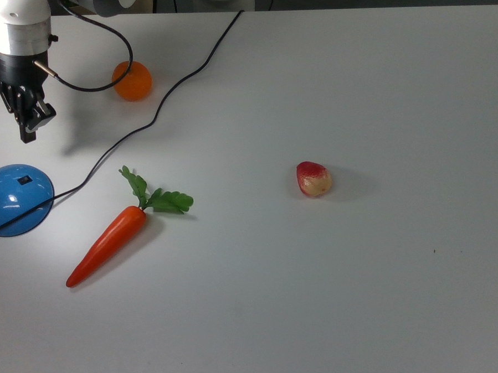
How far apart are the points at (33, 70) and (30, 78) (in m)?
0.013
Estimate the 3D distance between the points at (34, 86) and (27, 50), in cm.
6.6
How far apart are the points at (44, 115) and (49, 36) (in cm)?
12.1
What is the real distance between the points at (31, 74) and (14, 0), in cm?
11.6
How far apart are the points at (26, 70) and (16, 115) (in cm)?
11.5
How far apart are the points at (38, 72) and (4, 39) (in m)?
0.072
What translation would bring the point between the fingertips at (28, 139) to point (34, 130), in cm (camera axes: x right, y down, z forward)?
1.8, -1.2, -1.9
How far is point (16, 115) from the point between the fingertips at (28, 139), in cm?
5.2
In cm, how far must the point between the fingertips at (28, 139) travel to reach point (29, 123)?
6.2
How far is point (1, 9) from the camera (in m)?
0.651
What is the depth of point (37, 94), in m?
0.762
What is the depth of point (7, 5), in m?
0.648
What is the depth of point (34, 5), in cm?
66.4
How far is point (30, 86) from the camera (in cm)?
74.2
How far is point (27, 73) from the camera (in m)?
0.726
